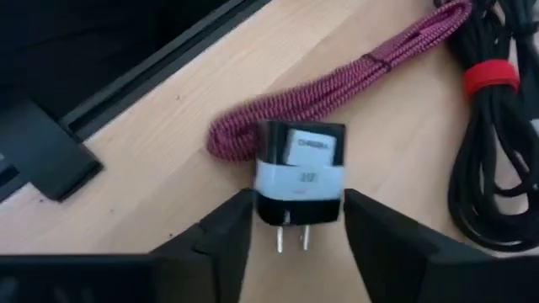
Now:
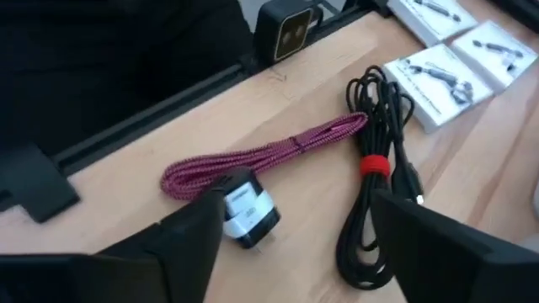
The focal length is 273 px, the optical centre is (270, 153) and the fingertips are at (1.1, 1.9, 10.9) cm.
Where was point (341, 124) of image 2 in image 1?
[431, 25]
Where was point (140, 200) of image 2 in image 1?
[175, 162]
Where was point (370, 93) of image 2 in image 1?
out of view
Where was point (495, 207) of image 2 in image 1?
out of view
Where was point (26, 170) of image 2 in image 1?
[29, 138]
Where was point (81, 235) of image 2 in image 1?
[109, 212]
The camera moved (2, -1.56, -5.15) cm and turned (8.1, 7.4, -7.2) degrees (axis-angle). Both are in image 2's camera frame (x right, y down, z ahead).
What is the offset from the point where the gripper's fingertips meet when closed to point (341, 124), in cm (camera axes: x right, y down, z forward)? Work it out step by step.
In image 1: (431, 25)
Lens distortion: small
Without the rotation = (431, 25) rotated by (-8.1, -7.4, 7.2) degrees = (391, 92)
Parallax in x = 391 - 341 = 50 px
Pixels from centre = 391 - 270 = 121 px
Depth = (focal length × move right - pixels from centre × move ahead) / parallax = (273 × 2 - 121 × (-5.15)) / 50 = (546 - (-623.15)) / 50 = 1169.15 / 50 = 23.4 cm
Right of the camera = (x - centre x) × depth / focal length = (341 - 270) × 23.4 / 273 = 6.1 cm
Down from the camera = (y - centre y) × depth / focal length = (124 - 153) × 23.4 / 273 = -2.5 cm
From the fingertips = (right, down, depth) - fingertips = (6.1, -2.5, 23.4) - (1.1, 1.9, 10.9) = (5.0, -4.4, 12.5) cm
Between the fingers? no
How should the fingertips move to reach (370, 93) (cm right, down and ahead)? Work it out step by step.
In image 1: out of view, so can't triangulate
Depth by eye ≈ 25.0 cm
Right of the camera = (x - centre x) × depth / focal length = (370 - 270) × 25.0 / 273 = 9.2 cm
Down from the camera = (y - centre y) × depth / focal length = (93 - 153) × 25.0 / 273 = -5.5 cm
From the fingertips = (right, down, depth) - fingertips = (9.2, -5.5, 25.0) - (1.1, 1.9, 10.9) = (8.1, -7.4, 14.1) cm
Between the fingers? no
